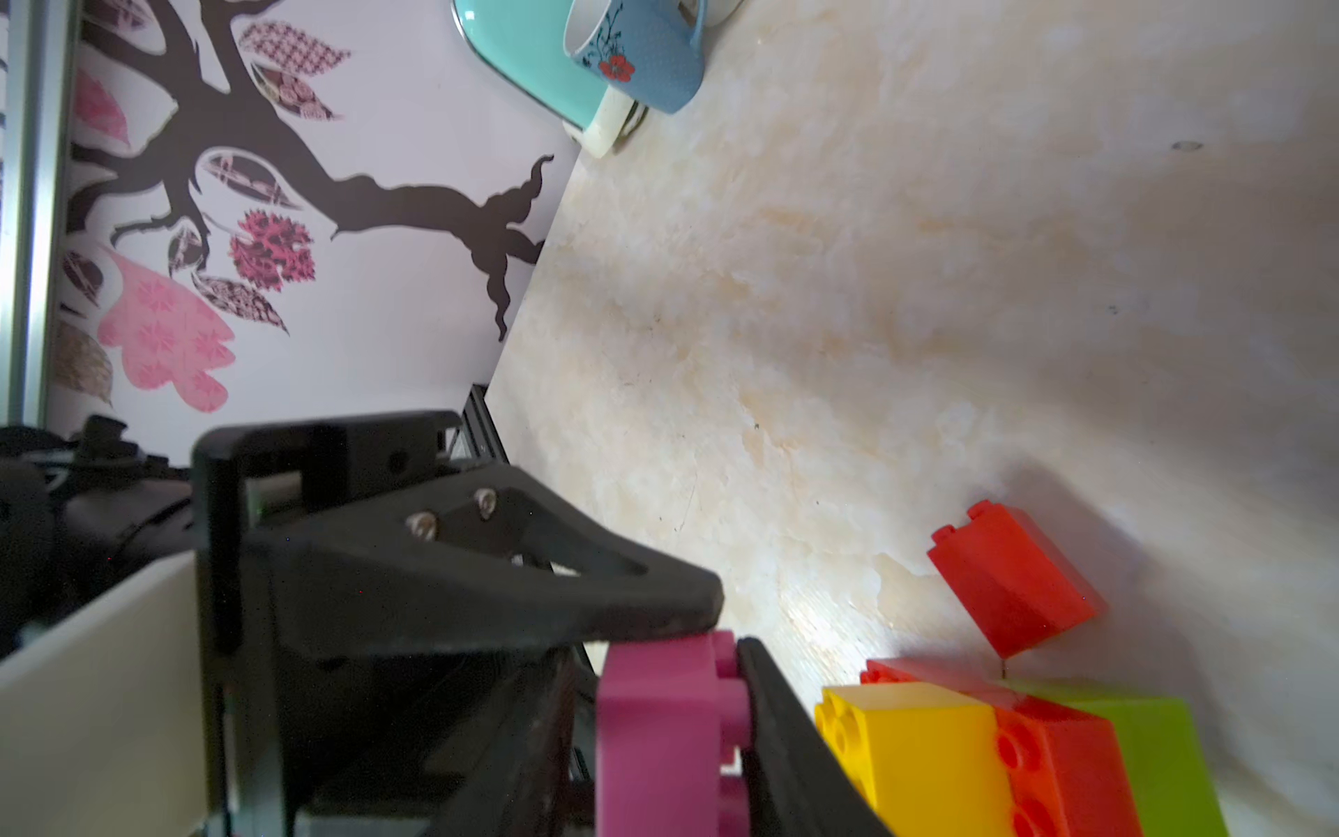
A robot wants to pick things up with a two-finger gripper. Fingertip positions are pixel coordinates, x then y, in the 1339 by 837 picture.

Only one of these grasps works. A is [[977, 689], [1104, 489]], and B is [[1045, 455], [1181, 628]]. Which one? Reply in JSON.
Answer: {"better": "A", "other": "slips"}

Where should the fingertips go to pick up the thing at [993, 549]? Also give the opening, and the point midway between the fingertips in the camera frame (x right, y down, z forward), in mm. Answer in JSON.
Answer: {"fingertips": [[952, 608], [1088, 531]], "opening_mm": 55, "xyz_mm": [141, 61, 181]}

